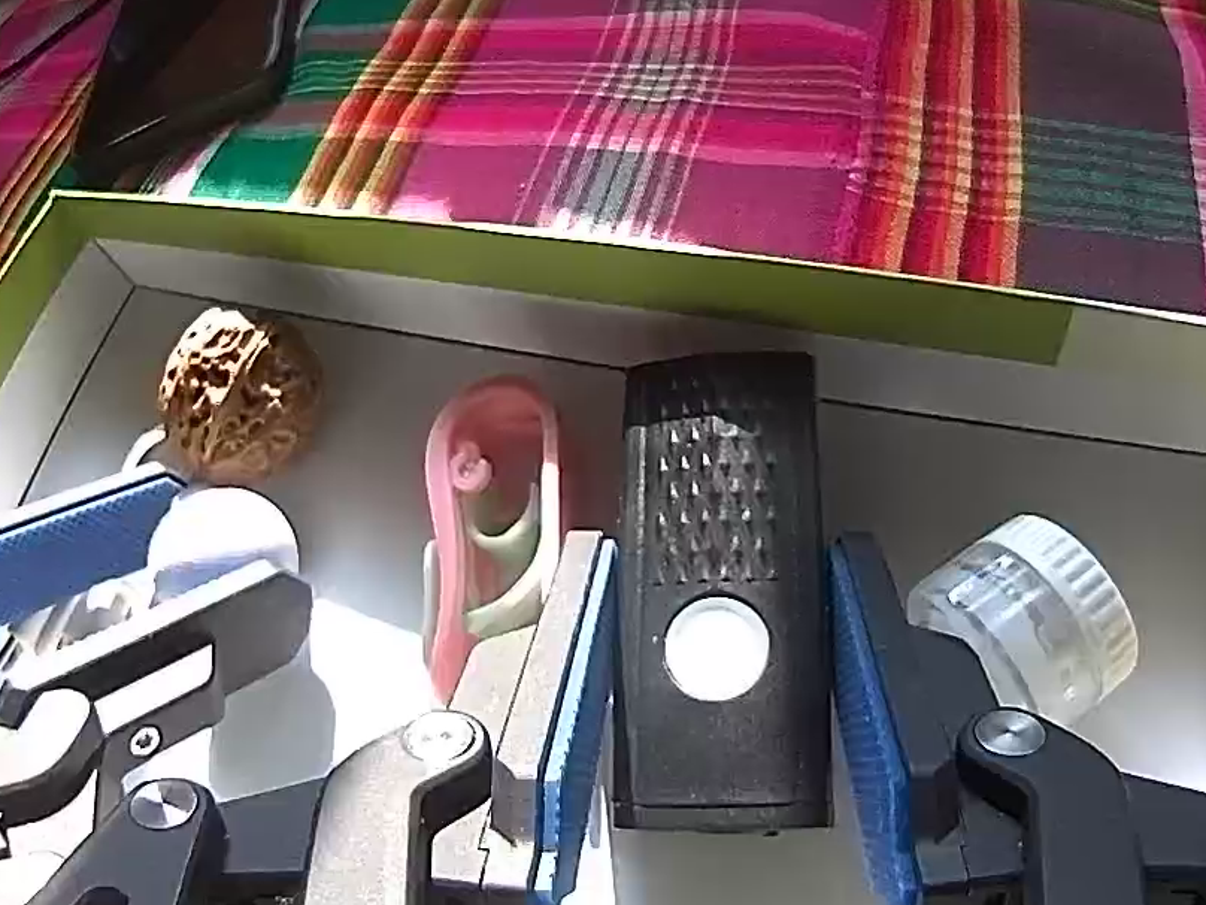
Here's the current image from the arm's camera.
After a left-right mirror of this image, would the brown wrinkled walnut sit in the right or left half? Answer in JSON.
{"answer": "right"}
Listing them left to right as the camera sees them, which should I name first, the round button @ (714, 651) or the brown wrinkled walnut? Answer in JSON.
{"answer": "the brown wrinkled walnut"}
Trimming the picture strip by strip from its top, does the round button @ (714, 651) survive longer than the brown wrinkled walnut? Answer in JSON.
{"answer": "yes"}
